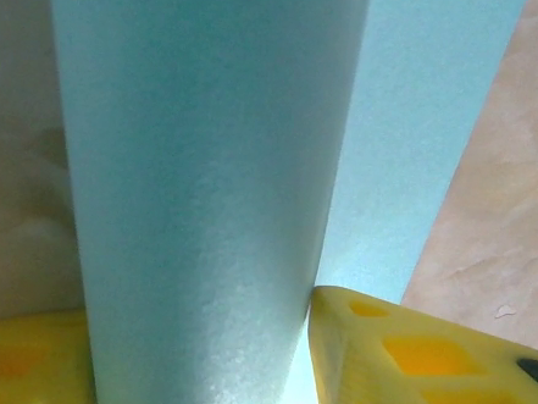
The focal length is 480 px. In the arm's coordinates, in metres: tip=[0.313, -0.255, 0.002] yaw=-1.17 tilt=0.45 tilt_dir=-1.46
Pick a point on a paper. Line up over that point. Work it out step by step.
Paper: at (203, 104)
Spot straight below the gripper: (212, 307)
Error right in the picture ≈ -0.007 m
Error up in the picture ≈ 0.053 m
Picture right, in the arm's axes = (cos(yaw), sin(yaw)) = (cos(-1.17), sin(-1.17)) = (0.390, -0.921)
Picture up, in the arm's axes = (-sin(yaw), cos(yaw)) = (0.921, 0.390)
Move = error right · picture right + error up · picture up = -0.007 · (0.390, -0.921) + 0.053 · (0.921, 0.390) = (0.046, 0.027) m
Target = tip + move = (0.313, -0.255) + (0.046, 0.027) = (0.359, -0.228) m
Length of the move = √(0.046² + 0.027²) = 0.053 m
Lined up already (within 0.02 m)? 0.053 ≥ 0.02, so no
